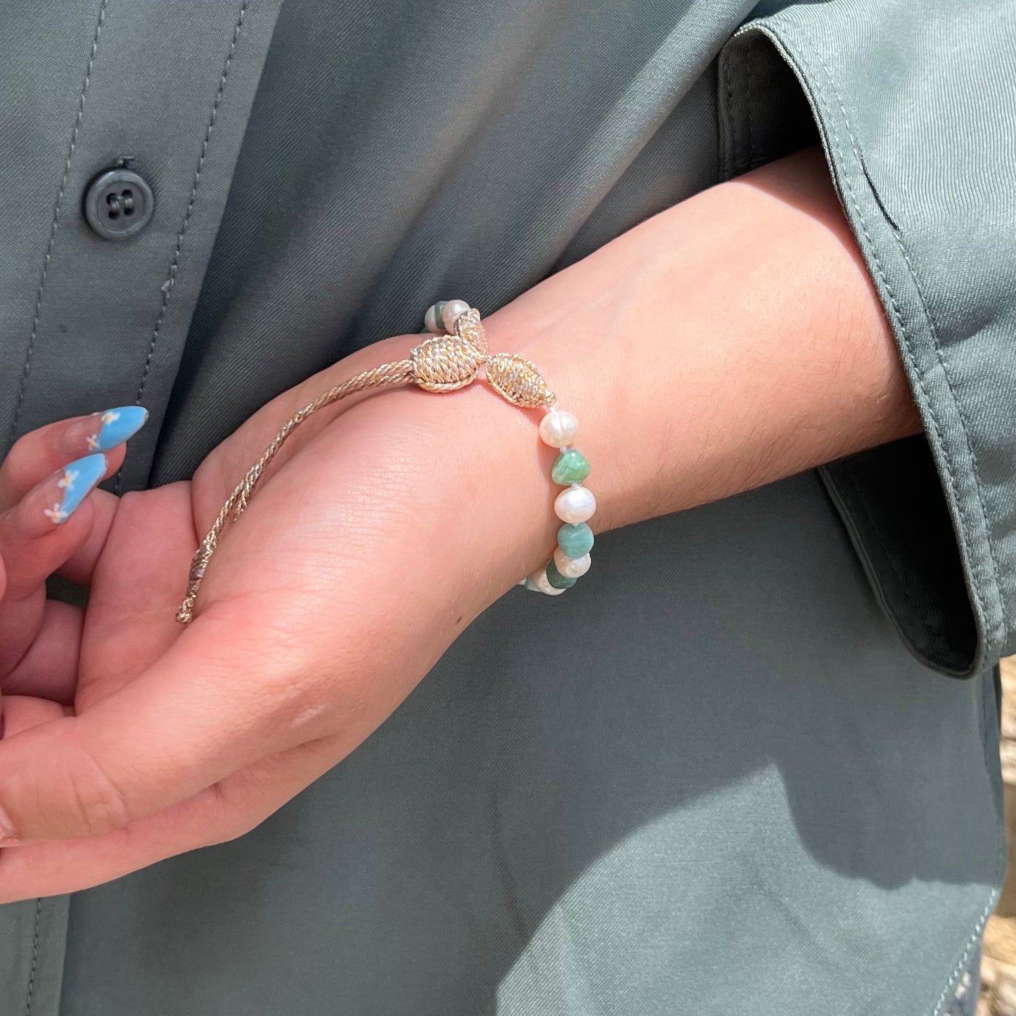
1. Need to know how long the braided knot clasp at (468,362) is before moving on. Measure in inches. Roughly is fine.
1 in
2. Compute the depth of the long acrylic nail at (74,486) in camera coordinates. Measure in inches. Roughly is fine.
11 in
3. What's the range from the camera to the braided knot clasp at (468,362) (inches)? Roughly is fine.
11 in
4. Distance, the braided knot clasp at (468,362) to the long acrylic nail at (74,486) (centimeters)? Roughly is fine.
7 cm
